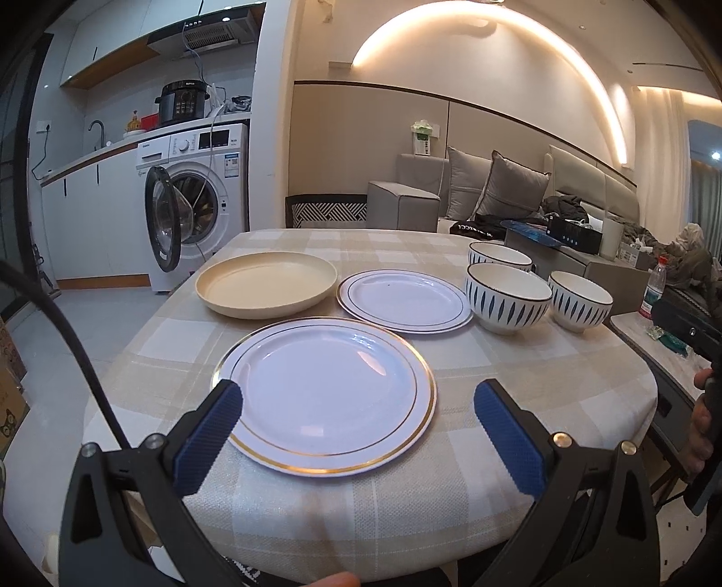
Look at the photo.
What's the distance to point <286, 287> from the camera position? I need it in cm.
Roughly 38.7 cm.

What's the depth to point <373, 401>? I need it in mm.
Close to 208 mm.

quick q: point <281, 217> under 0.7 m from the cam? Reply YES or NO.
NO

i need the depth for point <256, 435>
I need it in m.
0.163 m, roughly.

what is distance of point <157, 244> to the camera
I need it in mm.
1050 mm.

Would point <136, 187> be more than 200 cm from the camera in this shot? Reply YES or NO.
NO

